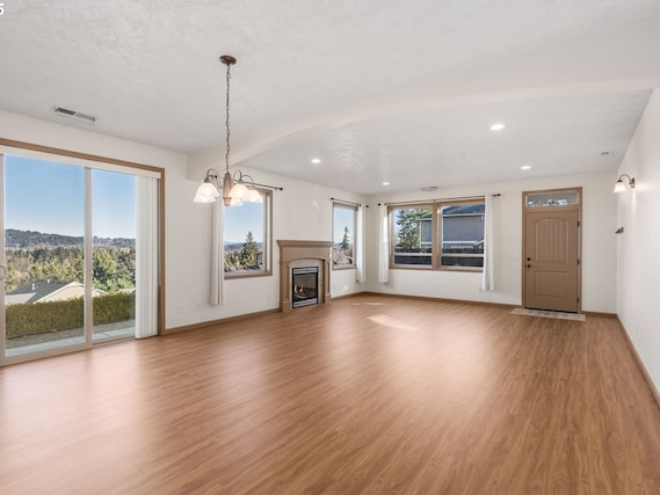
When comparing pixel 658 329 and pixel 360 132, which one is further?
pixel 360 132

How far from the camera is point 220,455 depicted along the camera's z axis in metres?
2.27

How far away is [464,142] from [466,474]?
13.5 feet

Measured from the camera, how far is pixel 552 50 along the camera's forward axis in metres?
2.73

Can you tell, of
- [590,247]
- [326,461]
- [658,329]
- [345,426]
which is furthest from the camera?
[590,247]

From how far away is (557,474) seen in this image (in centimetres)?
211

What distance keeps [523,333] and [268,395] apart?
4.23m

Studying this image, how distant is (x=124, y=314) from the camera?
5138 millimetres

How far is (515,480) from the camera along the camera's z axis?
2.05m

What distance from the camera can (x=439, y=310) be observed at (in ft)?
25.1

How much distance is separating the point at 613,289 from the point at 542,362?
13.0 feet

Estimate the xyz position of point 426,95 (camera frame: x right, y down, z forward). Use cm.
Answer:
(85, -135, 327)

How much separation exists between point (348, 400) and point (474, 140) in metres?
3.75

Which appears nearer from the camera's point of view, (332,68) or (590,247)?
(332,68)

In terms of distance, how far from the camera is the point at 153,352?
4.47m

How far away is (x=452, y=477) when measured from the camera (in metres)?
2.07

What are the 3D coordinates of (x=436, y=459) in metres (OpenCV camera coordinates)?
(0.65, 1.30, 2.25)

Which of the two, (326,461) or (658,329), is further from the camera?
(658,329)

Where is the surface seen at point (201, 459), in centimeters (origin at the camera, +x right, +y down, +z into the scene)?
(-79, 130, 222)

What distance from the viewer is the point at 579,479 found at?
207cm

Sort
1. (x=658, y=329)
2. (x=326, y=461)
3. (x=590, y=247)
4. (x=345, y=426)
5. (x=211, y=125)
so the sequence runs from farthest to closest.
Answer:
(x=590, y=247), (x=211, y=125), (x=658, y=329), (x=345, y=426), (x=326, y=461)

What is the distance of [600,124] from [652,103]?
848 mm

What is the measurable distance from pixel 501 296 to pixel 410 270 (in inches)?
87.0
